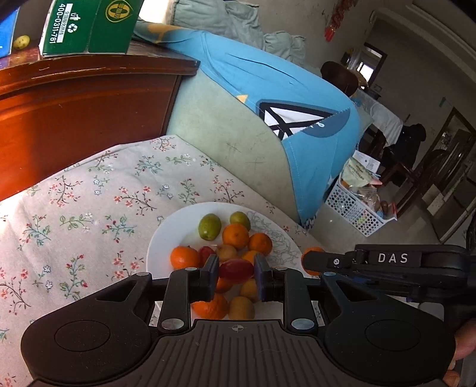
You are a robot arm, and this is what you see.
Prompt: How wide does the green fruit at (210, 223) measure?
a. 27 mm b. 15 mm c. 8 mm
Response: a

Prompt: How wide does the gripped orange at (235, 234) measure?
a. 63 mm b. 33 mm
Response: b

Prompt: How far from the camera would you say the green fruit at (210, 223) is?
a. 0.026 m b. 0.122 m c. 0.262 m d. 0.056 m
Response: c

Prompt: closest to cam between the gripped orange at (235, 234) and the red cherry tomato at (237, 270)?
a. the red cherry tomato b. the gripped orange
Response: a

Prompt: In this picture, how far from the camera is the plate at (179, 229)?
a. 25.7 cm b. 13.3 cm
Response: a

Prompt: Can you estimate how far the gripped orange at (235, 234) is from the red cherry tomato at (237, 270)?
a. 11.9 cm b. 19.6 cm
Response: a

